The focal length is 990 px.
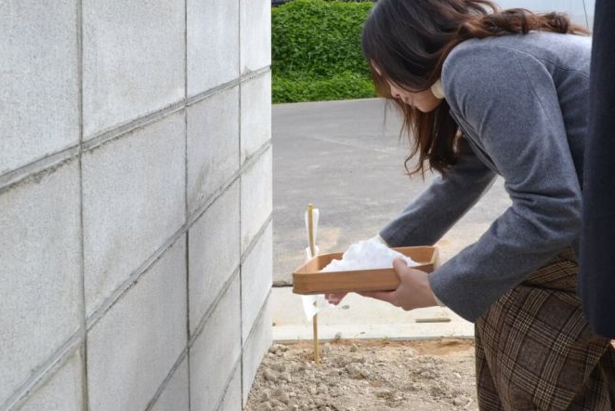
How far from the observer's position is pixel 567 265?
7.21 ft

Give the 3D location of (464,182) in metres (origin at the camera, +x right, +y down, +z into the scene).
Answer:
(0.41, -0.06, 2.58)

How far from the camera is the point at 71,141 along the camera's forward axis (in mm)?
1391

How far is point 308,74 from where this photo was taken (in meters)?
15.0

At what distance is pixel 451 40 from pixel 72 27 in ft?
3.25

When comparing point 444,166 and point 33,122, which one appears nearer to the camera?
point 33,122

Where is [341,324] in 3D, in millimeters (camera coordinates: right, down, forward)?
(126, 445, 3702)

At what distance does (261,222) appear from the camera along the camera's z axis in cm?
315

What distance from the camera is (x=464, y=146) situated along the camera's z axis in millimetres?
2467

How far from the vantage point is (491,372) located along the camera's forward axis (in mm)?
2361

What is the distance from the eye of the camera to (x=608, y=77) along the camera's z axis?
1.33 m

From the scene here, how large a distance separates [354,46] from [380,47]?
13.3 metres

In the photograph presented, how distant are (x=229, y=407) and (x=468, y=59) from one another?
3.89 feet

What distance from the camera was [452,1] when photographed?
7.29 feet

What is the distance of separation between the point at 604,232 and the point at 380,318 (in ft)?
8.16

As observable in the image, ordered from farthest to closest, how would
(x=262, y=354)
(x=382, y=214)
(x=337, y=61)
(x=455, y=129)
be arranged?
(x=337, y=61)
(x=382, y=214)
(x=262, y=354)
(x=455, y=129)

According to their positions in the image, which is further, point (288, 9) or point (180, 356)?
point (288, 9)

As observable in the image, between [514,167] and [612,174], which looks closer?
[612,174]

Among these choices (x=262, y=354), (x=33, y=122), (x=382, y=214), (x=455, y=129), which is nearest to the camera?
(x=33, y=122)

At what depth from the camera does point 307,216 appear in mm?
2848

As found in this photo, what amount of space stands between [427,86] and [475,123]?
0.70 feet

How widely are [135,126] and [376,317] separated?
2.25m

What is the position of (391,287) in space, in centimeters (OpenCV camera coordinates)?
(19, 18, 220)
